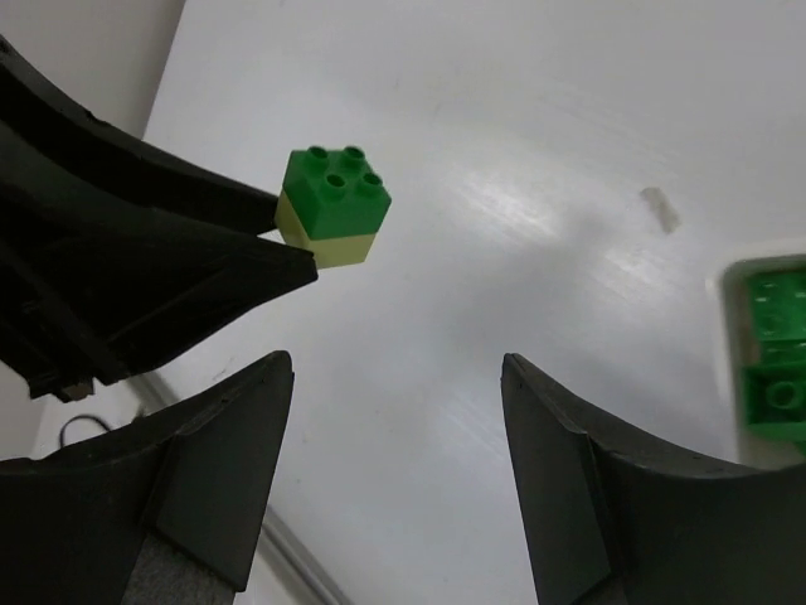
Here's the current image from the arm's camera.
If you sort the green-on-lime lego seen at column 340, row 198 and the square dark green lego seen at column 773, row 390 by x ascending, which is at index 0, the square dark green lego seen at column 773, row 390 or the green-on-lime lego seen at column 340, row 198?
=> the green-on-lime lego
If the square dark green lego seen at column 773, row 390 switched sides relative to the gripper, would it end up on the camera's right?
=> no
